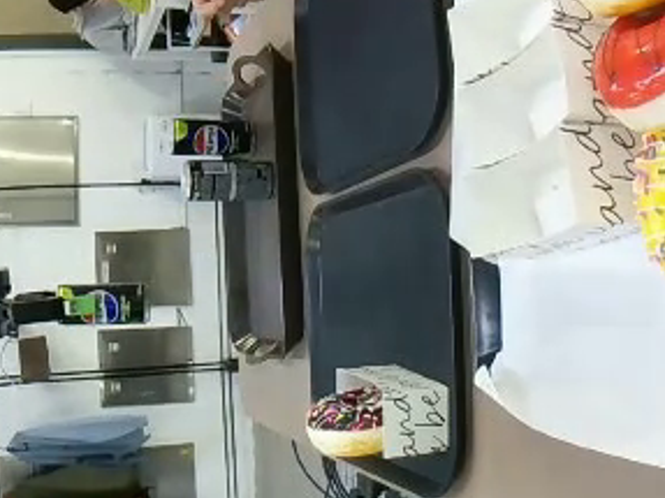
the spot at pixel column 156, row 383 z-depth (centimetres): 427.3
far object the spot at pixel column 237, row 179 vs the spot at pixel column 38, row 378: spot at pixel column 38, row 378
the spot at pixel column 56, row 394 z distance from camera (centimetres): 409.7
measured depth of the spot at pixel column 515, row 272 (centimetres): 52.9
